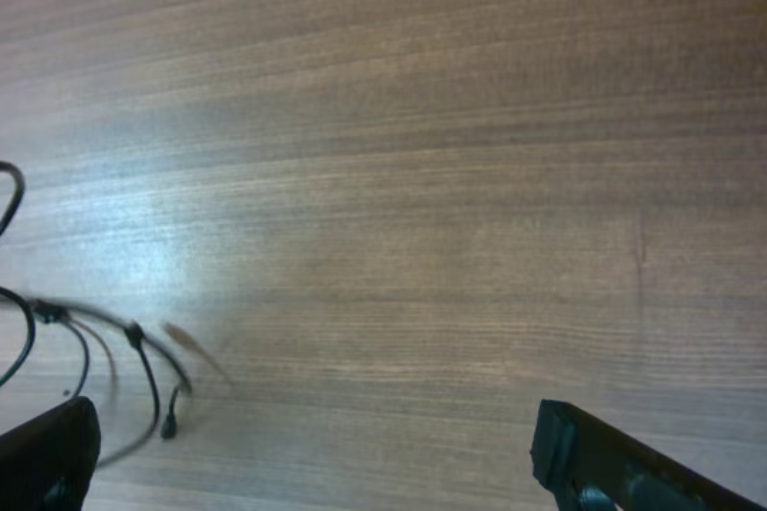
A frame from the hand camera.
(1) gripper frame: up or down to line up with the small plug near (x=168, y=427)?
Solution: Down.
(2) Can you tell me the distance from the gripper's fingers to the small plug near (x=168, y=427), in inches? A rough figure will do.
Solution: 11 in.
